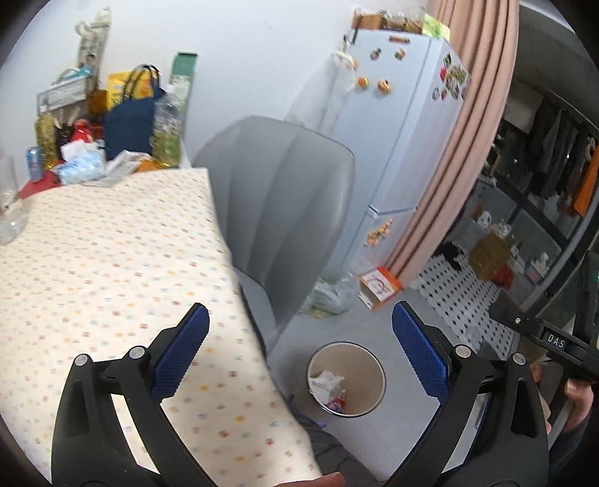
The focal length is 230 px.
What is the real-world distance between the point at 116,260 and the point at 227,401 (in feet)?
0.871

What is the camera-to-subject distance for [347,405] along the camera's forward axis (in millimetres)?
647

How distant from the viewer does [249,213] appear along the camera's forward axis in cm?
65.5

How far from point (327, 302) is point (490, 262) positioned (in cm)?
205.6

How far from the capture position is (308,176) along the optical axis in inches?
21.58

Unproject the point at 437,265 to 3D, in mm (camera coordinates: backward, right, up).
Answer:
(-1902, 1310, -240)

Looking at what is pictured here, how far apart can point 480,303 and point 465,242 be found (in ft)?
3.301

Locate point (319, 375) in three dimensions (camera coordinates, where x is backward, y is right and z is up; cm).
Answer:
(-72.1, 7.1, -48.6)

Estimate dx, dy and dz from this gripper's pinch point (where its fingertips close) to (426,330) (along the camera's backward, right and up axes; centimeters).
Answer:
(5.0, 5.3, -0.3)

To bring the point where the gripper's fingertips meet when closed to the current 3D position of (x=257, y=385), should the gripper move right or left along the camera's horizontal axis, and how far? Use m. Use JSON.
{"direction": "left", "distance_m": 0.046}

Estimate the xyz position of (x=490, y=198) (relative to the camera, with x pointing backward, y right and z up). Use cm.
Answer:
(-204.0, 231.0, 49.7)

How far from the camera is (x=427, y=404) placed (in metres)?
0.842

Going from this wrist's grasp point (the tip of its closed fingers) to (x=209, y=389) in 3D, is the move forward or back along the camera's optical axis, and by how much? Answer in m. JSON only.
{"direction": "forward", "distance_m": 0.065}

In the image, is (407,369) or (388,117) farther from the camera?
(407,369)

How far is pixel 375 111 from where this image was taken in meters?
0.863

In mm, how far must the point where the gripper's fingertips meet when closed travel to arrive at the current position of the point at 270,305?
556

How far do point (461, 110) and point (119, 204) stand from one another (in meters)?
1.472

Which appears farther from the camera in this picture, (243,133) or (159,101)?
(243,133)

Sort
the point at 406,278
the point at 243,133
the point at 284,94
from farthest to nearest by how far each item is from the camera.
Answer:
1. the point at 406,278
2. the point at 284,94
3. the point at 243,133

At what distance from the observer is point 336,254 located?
1256mm

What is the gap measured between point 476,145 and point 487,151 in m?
0.082

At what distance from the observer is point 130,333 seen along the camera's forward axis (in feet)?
0.679

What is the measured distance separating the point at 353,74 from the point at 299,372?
140.9 centimetres

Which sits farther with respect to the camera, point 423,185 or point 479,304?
point 479,304

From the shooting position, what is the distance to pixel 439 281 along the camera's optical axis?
5.605 feet

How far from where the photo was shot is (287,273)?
0.589m

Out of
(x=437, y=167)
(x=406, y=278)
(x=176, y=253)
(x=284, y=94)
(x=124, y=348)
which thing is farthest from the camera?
(x=406, y=278)
